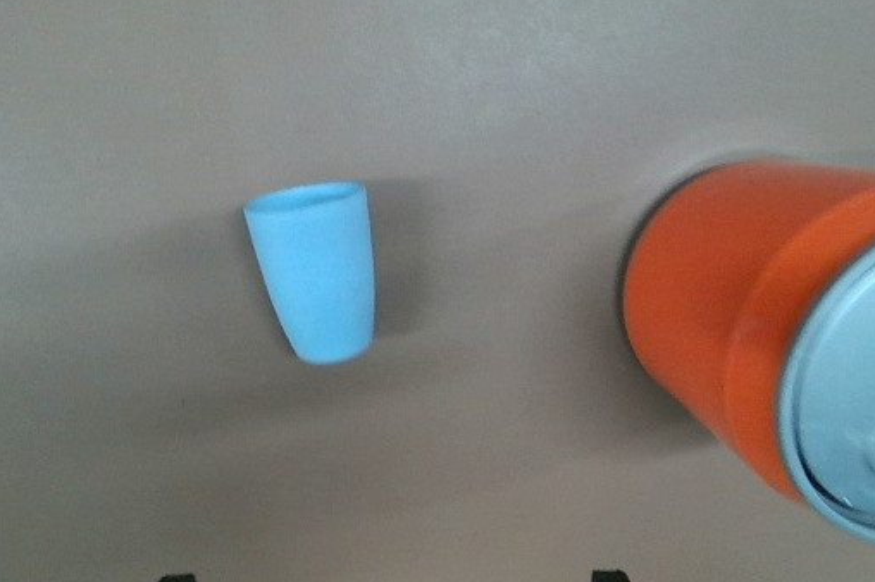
> The cup @ 310,229 — how wide is it in reality?
6.8 centimeters
> The length of the cup @ 310,229 is what?
12.0 centimeters
